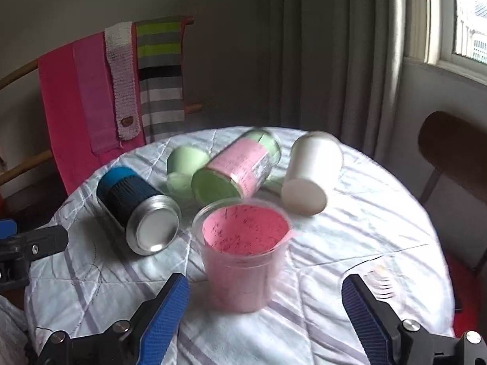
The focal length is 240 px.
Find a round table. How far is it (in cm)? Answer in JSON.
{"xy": [308, 358], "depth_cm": 15.2}
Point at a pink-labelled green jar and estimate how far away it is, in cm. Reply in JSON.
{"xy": [237, 171], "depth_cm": 25.8}
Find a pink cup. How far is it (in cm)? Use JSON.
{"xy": [243, 256], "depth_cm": 14.8}
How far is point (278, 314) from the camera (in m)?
0.182
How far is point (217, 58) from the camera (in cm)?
121.7
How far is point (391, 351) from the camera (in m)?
0.064
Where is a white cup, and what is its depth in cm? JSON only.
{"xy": [310, 178], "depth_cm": 25.3}
